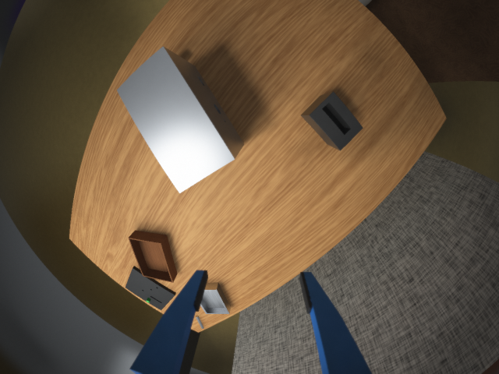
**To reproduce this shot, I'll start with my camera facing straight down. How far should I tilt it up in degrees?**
21°.

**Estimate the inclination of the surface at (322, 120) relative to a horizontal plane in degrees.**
0°.

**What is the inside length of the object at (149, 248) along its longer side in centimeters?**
11.0 cm.

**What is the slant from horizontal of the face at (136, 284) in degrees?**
0°.

